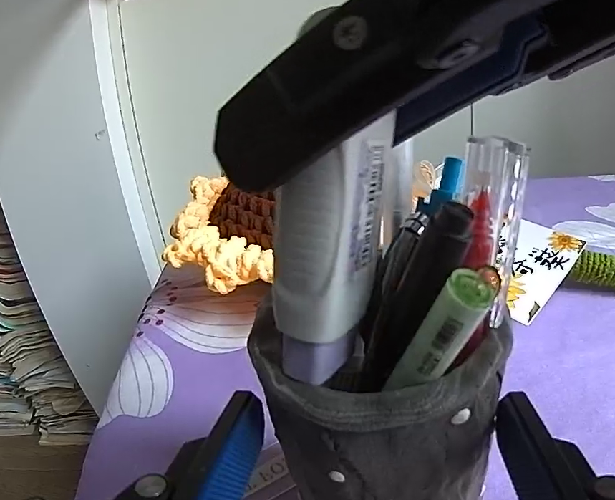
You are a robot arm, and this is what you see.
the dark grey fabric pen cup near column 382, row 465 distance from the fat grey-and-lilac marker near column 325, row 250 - 5.1 cm.
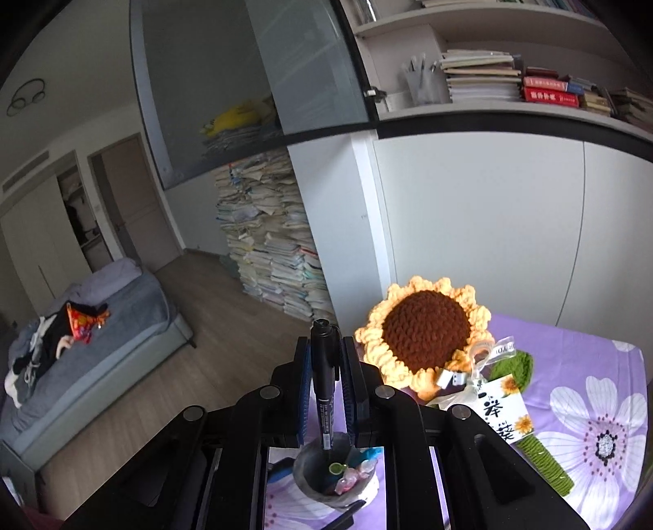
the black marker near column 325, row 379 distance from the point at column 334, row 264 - 72.0 cm.
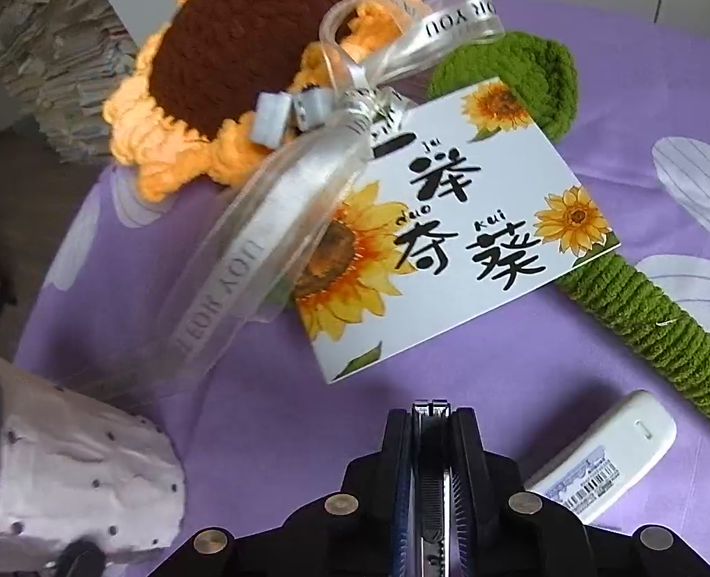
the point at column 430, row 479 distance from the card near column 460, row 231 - 8.1 cm.
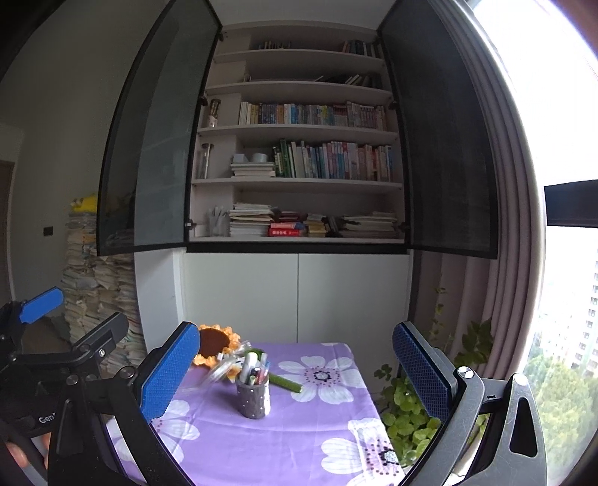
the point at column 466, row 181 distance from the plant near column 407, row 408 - 75.7 cm.
